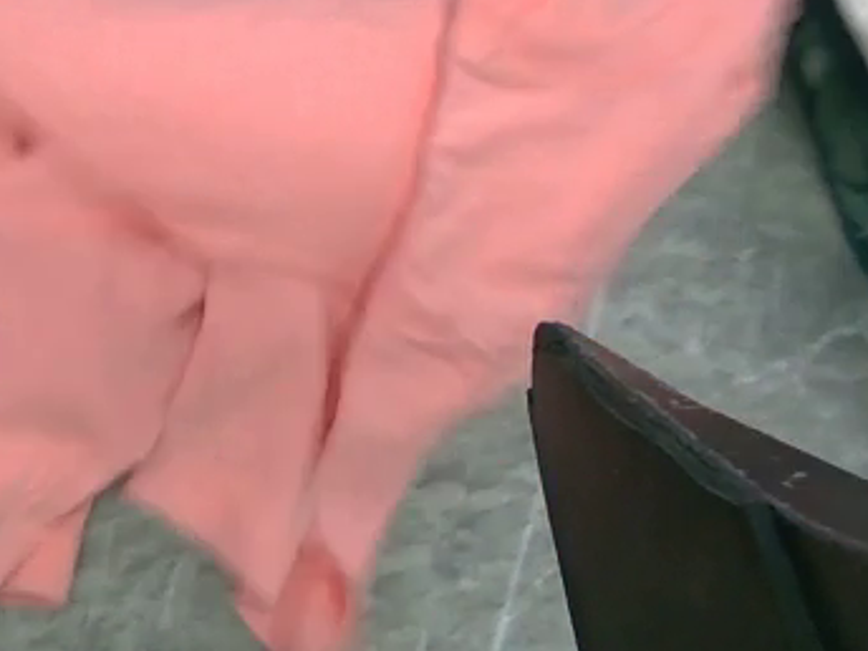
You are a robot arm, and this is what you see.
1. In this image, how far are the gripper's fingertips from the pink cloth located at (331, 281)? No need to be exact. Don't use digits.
Ten inches.
